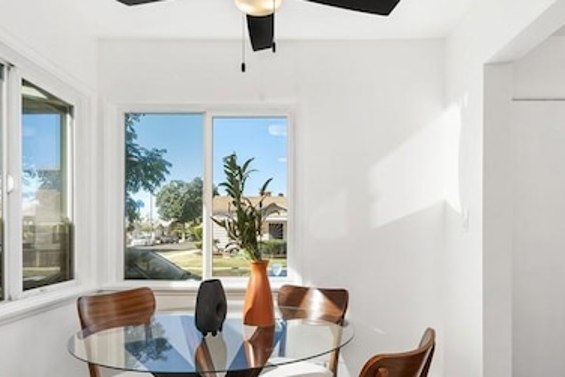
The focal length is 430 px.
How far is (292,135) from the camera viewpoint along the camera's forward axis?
3.21 meters

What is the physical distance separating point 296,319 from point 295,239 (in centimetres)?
83

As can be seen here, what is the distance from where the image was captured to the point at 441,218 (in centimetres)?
303

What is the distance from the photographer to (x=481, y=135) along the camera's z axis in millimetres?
2488

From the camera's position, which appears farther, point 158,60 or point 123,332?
point 158,60

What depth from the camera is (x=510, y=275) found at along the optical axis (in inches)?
92.8

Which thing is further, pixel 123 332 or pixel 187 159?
pixel 187 159

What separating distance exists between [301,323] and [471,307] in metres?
1.09

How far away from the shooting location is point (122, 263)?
10.4 feet

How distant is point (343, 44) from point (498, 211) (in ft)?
5.19

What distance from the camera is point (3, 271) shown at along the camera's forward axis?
2253 mm

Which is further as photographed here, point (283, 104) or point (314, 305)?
point (283, 104)

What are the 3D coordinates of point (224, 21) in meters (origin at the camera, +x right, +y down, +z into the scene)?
(-0.37, -1.06, 2.94)

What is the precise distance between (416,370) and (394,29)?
239 centimetres

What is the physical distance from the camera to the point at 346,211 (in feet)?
9.99

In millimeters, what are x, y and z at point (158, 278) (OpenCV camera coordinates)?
(-916, 675, 3154)

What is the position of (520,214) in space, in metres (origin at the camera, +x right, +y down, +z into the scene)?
(1.65, 0.18, 2.96)

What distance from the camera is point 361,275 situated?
299 centimetres

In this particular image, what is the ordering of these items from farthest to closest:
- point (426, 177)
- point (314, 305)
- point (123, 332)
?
point (426, 177)
point (314, 305)
point (123, 332)

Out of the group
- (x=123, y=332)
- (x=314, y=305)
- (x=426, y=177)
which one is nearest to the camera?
(x=123, y=332)

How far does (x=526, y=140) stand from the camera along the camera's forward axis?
2991 mm

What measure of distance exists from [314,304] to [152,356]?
118 centimetres

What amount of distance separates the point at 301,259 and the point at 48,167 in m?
1.73
